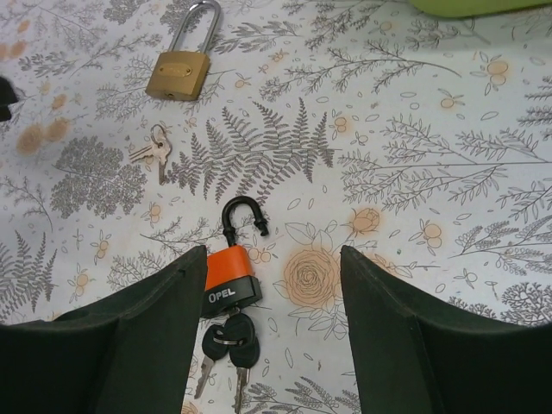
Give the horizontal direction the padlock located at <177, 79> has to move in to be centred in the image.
right
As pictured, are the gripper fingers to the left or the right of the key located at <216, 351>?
right
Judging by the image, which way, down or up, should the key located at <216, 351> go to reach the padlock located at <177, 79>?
up
